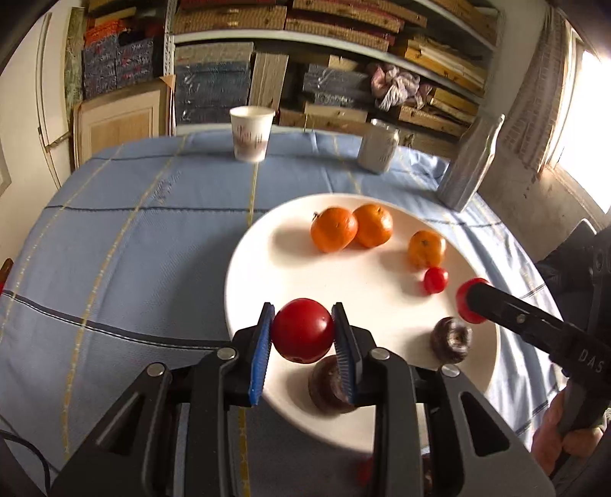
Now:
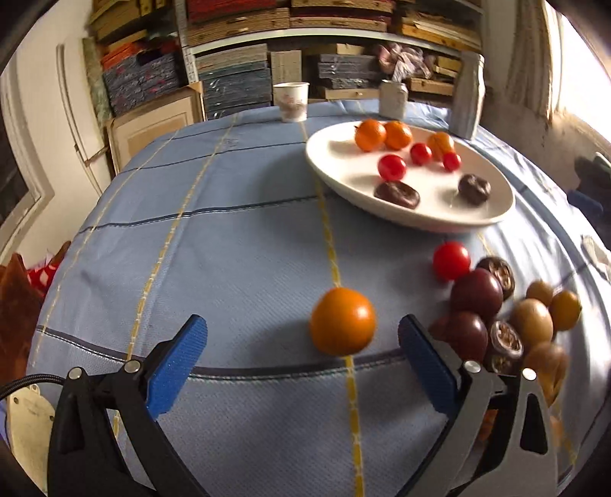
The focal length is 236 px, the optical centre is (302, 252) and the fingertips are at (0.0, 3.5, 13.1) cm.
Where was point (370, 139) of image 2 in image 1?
[330, 238]
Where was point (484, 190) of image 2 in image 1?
[465, 348]
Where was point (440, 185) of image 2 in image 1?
[410, 324]
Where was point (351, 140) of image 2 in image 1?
[307, 230]
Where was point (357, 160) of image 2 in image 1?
[306, 269]
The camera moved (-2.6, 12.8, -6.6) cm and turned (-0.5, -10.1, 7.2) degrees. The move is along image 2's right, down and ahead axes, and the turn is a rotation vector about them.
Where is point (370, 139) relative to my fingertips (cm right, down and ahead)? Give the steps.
Same point in image 1: (330, 238)
Lens distortion: too large to triangulate
Depth ≈ 27.0 cm
Right of the camera ≈ 8.8 cm
Down from the camera ≈ -14.5 cm
From the fingertips = (right, down, depth) - fingertips = (8.8, -14.5, 27.0) - (0.0, 3.5, 13.1) = (8.8, -18.0, 13.9) cm
Would closing now pinch that exact spot? no
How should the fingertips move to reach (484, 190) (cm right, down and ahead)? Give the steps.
Same point in image 1: (465, 348)
Lens distortion: too large to triangulate
Depth ≈ 19.2 cm
Right of the camera ≈ 19.7 cm
Down from the camera ≈ -6.7 cm
From the fingertips = (right, down, depth) - fingertips = (19.7, -6.7, 19.2) - (0.0, 3.5, 13.1) = (19.7, -10.2, 6.1) cm
Would closing now pinch that exact spot? no
